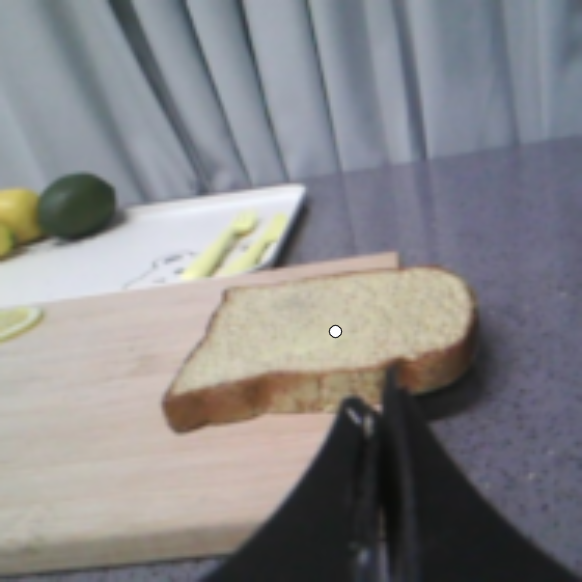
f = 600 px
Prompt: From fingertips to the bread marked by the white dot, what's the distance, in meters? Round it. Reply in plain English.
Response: From the end effector fingertips to the bread marked by the white dot it is 0.17 m.

